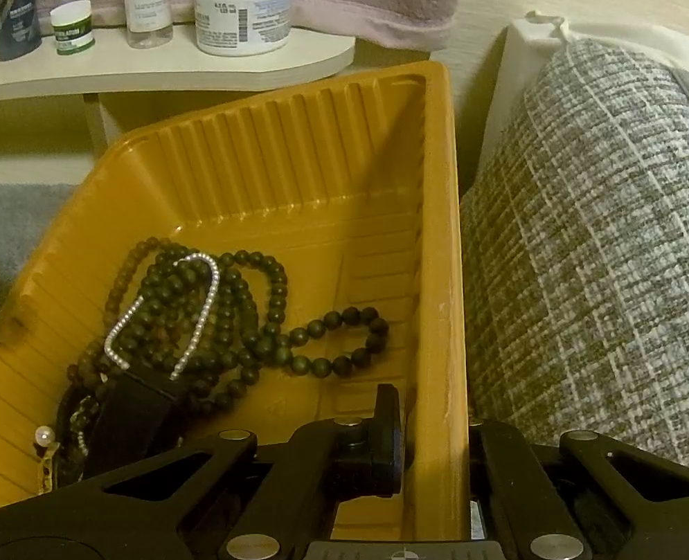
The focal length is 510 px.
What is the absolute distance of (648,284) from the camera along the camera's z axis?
0.533ft

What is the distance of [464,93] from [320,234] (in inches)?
8.38

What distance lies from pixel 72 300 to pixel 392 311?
0.516ft

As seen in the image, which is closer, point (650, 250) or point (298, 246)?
point (650, 250)

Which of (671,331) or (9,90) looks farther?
(9,90)

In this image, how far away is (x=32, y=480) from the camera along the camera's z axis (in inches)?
6.83

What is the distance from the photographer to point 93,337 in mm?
241

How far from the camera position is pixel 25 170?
0.370 metres

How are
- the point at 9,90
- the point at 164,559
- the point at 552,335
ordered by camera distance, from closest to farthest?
the point at 164,559, the point at 552,335, the point at 9,90

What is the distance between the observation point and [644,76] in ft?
0.647

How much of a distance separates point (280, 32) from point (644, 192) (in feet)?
0.733

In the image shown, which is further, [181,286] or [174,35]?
[174,35]

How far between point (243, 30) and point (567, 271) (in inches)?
8.62

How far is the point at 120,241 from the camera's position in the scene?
27.3cm

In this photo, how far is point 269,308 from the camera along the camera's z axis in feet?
0.772

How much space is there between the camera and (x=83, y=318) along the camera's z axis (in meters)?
0.238

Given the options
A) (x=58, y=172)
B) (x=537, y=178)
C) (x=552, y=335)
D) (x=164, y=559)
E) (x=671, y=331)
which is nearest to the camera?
(x=164, y=559)

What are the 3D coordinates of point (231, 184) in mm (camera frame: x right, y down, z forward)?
(-66, -55, 293)

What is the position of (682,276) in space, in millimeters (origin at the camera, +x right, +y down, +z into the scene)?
(118, -1, 155)

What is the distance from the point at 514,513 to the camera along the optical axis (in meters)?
0.061

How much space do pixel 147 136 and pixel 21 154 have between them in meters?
0.195

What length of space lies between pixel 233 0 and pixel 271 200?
119 mm

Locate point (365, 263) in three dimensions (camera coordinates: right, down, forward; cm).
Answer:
(1.0, -0.8, 24.3)
